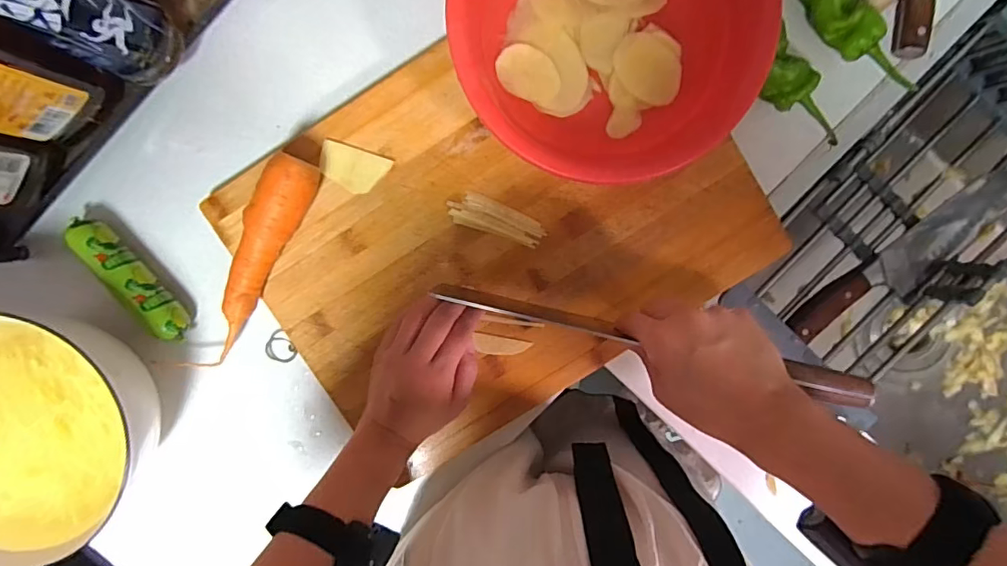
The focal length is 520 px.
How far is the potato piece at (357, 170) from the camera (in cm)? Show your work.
Endpoints: (321, 146), (390, 170)
True span ≈ 6.2 cm
Apparent span = √((390 − 321)² + (170 − 146)²) = 73 px
Depth = focal length × true span ÷ apparent span = 520 × 6.2 ÷ 73 = 44.2 cm
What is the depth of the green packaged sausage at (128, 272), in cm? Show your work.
Endpoints: (71, 219), (184, 336)
True span ≈ 13.9 cm
Apparent span = √((184 − 71)² + (336 − 219)²) = 163 px
Depth = focal length × true span ÷ apparent span = 520 × 13.9 ÷ 163 = 44.3 cm
